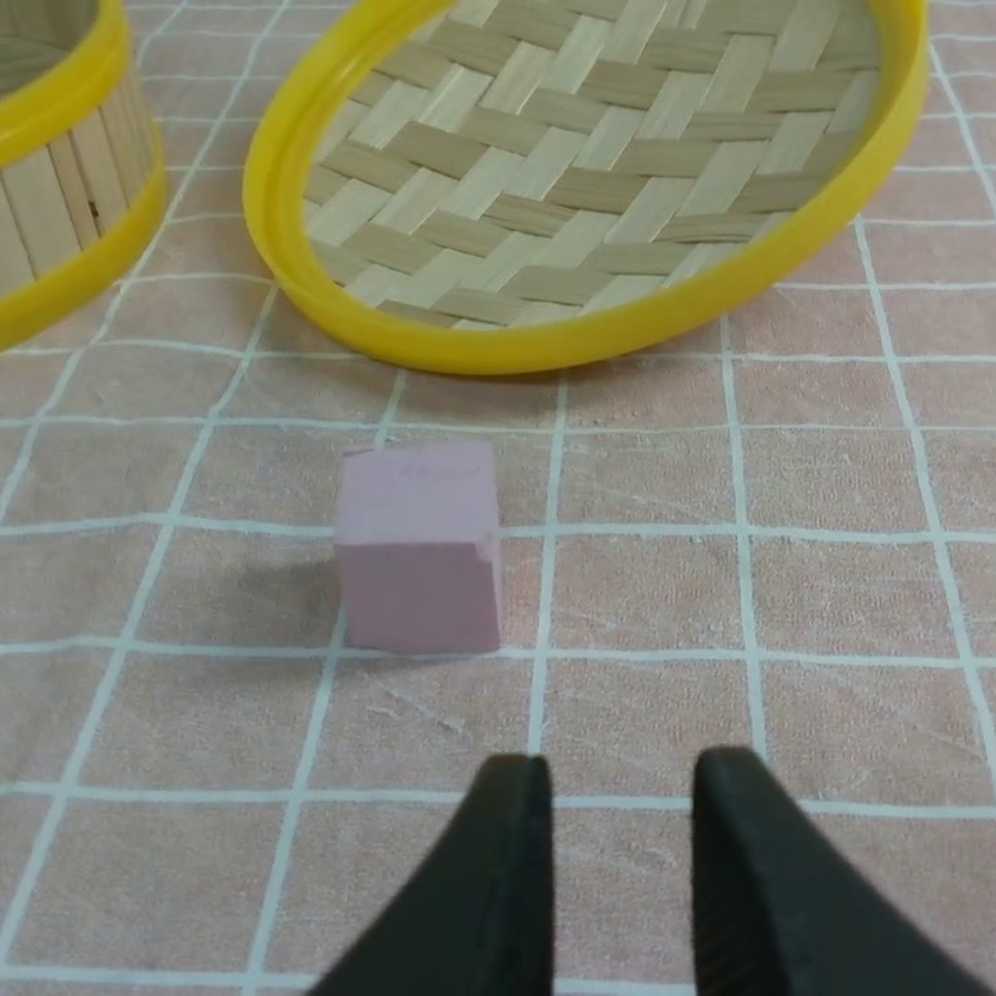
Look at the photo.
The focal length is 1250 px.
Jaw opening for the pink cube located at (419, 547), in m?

0.035 m

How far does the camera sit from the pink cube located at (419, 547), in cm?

26.9 cm

